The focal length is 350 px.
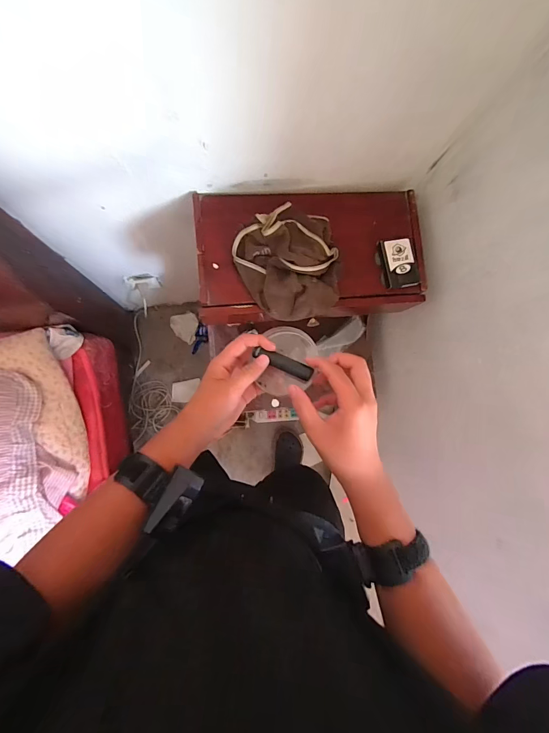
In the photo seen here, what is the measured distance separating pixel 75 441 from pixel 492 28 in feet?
3.35

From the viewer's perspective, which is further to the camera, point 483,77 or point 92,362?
point 92,362

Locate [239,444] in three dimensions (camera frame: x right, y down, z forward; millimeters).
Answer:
(-126, 284, 1270)

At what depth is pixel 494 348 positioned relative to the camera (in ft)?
1.86

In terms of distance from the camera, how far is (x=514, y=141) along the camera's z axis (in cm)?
47.4

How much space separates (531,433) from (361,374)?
33.0cm

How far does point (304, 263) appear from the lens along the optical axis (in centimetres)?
56.9

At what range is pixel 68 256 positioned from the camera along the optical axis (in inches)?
30.84

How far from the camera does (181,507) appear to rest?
13.83 inches

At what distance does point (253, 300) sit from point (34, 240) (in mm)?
445

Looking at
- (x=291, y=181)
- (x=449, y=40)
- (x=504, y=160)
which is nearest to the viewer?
(x=449, y=40)

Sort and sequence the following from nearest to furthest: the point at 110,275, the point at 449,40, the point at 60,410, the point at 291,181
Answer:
the point at 449,40
the point at 291,181
the point at 60,410
the point at 110,275

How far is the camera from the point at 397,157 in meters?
0.59

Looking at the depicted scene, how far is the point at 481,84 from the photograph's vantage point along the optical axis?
47.4 cm

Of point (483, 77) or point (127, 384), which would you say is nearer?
point (483, 77)

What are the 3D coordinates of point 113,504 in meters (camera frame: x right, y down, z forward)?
(-0.159, 0.136, 0.345)

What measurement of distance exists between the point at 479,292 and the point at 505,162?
18.7cm

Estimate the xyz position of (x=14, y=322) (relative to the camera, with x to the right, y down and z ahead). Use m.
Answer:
(-0.607, -0.103, 0.818)

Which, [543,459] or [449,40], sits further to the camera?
[543,459]

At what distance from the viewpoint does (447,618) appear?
1.056 ft

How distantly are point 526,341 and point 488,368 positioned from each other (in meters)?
0.09

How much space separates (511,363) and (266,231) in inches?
17.37

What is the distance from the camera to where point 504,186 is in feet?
1.65
